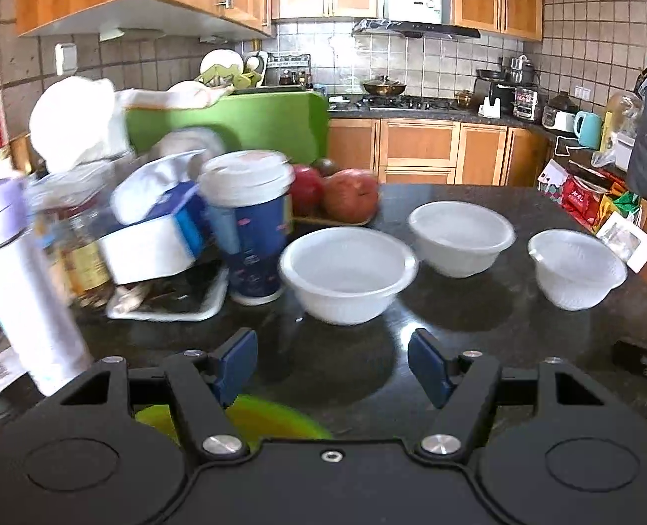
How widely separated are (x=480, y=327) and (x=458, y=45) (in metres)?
3.074

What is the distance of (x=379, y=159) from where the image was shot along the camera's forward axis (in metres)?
2.572

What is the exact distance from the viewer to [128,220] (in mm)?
340

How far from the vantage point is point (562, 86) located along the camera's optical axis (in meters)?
2.129

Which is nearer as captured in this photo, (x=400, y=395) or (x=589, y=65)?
(x=400, y=395)

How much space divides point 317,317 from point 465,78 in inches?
123.99

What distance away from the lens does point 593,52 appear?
66.41 inches

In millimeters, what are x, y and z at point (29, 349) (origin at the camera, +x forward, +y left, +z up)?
(232, 247, -75)

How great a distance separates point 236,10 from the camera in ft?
3.951

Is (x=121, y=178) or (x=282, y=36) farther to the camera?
(x=282, y=36)

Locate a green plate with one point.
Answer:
(275,417)

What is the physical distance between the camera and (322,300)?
31.8 cm

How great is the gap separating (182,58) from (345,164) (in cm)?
139.4

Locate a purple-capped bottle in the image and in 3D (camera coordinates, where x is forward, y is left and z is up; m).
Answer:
(17, 293), at (0.211, 0.234, -0.026)

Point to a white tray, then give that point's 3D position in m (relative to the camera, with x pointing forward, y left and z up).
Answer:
(171, 303), at (0.345, 0.151, -0.042)

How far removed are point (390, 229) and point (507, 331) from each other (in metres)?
0.246

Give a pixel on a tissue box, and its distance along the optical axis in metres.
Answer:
(156, 234), 0.332 metres

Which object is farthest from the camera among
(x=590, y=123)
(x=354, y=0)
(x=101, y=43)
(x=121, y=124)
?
(x=354, y=0)

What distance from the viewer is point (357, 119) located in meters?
2.420

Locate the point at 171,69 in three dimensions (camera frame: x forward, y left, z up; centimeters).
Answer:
(143.6, 70.7, 88.1)

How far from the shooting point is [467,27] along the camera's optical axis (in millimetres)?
2230
